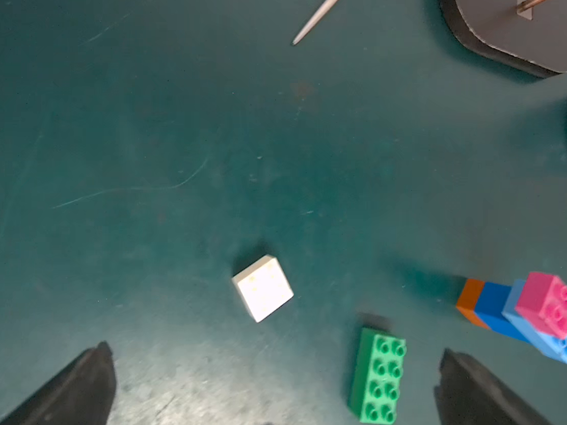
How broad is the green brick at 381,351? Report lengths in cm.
3.6 centimetres.

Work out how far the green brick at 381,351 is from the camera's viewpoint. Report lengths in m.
0.275 metres.

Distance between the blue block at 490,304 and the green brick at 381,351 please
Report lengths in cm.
11.0 centimetres.

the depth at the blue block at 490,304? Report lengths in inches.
11.8 inches.

